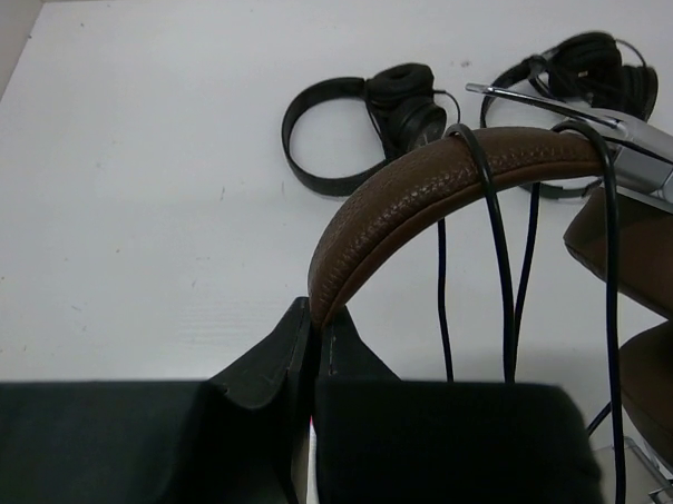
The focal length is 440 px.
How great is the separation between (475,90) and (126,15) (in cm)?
47.5

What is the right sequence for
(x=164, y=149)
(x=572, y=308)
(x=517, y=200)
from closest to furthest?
(x=572, y=308)
(x=517, y=200)
(x=164, y=149)

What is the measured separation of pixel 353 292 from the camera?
0.12m

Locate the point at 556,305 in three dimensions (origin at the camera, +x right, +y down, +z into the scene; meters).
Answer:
(0.197, 0.048, 0.387)

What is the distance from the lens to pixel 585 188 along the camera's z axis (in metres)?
0.41

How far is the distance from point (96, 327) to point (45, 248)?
11.3cm

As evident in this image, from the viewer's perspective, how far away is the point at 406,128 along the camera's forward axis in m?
0.41

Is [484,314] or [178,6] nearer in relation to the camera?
[484,314]

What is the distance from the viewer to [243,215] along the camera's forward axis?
450 millimetres

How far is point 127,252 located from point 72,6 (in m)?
0.41

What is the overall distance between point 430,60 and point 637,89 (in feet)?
0.72

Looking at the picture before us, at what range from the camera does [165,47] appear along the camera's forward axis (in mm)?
564

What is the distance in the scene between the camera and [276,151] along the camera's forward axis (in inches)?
18.94

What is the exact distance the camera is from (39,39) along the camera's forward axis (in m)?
0.59

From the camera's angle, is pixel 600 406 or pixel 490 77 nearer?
pixel 600 406

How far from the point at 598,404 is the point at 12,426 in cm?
41.3

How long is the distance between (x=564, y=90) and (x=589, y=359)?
0.28 meters

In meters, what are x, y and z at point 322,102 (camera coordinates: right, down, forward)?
(-0.016, -0.171, 0.505)

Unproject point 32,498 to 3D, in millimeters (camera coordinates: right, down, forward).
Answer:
(-21, 17, 29)

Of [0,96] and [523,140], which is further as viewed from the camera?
[0,96]

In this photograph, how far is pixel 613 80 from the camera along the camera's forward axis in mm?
419

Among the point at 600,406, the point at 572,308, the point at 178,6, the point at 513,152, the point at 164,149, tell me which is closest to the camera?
the point at 513,152

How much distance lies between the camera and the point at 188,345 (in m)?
0.40
